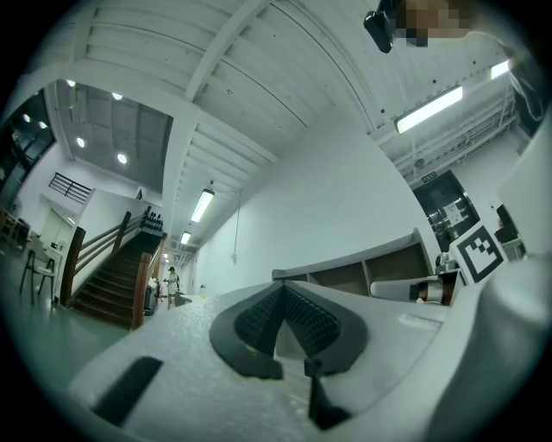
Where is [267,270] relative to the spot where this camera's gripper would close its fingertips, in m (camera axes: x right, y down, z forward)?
(-0.108, 0.423, 1.043)

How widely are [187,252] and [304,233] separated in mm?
5385

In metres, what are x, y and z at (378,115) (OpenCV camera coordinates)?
(1.325, -1.385, 1.198)

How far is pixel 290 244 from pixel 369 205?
25.49 inches

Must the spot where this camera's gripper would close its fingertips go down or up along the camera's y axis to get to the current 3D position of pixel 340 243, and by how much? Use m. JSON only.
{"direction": "down", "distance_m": 0.092}

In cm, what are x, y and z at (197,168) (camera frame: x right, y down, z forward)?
(-133.0, -83.2, 187.3)

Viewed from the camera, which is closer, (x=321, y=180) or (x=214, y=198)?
(x=321, y=180)

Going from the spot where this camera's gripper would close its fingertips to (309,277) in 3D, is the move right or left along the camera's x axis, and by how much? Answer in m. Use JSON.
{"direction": "right", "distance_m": 0.163}

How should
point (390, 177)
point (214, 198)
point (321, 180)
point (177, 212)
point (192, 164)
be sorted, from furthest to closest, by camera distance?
1. point (177, 212)
2. point (214, 198)
3. point (192, 164)
4. point (321, 180)
5. point (390, 177)

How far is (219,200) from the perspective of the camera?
2.60 meters

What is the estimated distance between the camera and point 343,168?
869 millimetres

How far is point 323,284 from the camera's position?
28.47 inches

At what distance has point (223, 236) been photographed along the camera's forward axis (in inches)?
92.91

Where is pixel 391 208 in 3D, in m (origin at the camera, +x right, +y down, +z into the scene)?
(0.597, -0.056, 0.565)

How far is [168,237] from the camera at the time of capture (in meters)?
3.69

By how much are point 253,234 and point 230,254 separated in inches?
25.27

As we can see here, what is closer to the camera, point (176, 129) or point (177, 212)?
point (176, 129)

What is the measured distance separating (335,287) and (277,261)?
0.55 metres

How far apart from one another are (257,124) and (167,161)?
1.35 m

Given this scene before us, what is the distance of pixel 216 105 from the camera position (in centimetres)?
111.7

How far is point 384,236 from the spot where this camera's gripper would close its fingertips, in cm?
70.0

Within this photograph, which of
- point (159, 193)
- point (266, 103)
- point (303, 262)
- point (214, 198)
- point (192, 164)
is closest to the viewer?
point (303, 262)

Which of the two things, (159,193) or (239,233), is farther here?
(159,193)

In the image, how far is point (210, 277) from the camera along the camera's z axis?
2.33 m

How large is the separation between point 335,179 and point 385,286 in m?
0.89

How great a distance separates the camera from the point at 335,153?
38.24 inches

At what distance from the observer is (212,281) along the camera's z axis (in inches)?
86.34
